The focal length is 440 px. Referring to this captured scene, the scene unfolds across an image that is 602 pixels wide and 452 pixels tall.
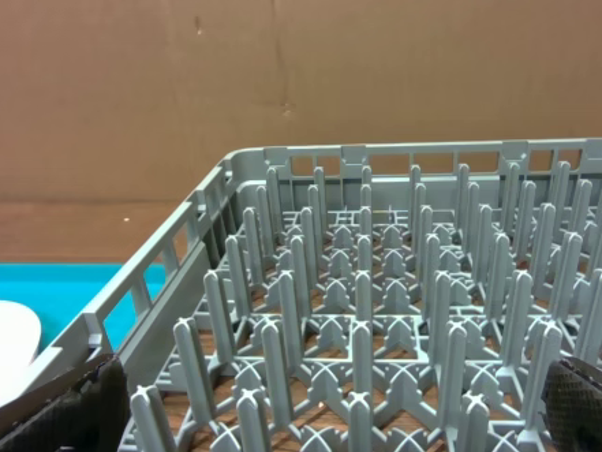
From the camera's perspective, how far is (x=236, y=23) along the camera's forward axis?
0.553 metres

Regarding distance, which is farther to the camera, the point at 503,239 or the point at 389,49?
the point at 389,49

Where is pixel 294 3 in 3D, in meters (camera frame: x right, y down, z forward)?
(-0.007, -0.269, 0.529)

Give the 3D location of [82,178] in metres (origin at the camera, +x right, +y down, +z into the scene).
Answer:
(-0.332, -0.074, 0.701)

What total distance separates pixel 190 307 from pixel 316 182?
22.1 cm

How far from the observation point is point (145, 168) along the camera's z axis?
0.671m

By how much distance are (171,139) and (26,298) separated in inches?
10.89

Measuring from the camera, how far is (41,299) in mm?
464

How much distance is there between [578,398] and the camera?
0.260ft

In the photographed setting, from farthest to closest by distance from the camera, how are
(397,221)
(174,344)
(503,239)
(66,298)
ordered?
(397,221) > (66,298) > (174,344) > (503,239)

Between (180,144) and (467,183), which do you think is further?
(180,144)

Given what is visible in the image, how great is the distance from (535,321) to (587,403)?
27.9cm

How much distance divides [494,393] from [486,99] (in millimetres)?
381

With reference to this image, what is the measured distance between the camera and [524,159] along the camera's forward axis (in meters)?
0.490

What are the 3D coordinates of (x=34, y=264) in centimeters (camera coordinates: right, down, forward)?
(-31.3, 4.5, 54.8)

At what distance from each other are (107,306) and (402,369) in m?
0.192

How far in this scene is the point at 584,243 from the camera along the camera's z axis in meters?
0.441

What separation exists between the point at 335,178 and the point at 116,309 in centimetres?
29.3

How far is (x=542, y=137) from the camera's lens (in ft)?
1.762

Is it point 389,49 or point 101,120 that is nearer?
point 389,49

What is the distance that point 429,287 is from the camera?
36.0 centimetres

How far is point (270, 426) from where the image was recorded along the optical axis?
0.288m

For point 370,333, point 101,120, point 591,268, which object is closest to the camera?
point 370,333
